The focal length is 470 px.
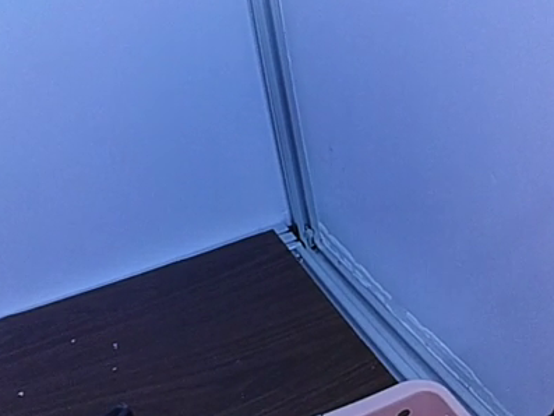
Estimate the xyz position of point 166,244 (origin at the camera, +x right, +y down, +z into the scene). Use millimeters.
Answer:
(-144, 48, 606)

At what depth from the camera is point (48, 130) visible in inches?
20.09

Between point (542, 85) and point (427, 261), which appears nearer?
point (542, 85)

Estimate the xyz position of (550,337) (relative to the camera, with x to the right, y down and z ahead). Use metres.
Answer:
(0.169, 0.084, 0.256)

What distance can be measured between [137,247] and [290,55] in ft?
1.005

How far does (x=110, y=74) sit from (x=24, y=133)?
125 millimetres

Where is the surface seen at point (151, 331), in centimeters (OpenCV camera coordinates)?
(-12.9, 12.5, 46.3)

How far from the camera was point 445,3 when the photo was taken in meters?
0.258

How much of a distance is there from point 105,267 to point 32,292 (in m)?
0.109

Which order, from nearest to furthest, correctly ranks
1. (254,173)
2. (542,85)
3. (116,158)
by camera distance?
1. (542,85)
2. (116,158)
3. (254,173)

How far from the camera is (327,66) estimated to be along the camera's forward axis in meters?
0.447

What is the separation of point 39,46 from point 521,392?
1.896 feet

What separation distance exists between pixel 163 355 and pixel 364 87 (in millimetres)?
305

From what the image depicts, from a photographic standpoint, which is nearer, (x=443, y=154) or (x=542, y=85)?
(x=542, y=85)

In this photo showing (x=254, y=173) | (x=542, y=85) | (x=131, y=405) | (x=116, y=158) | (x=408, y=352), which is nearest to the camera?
(x=542, y=85)

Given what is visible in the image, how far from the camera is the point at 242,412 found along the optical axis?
13.73 inches

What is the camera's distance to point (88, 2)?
18.70 inches

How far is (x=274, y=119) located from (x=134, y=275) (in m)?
0.261

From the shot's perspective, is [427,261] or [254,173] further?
[254,173]

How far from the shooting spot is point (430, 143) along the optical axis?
1.065 feet

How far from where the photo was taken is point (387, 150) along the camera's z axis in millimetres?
389

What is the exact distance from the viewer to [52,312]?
528 millimetres

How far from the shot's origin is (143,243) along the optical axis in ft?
1.952
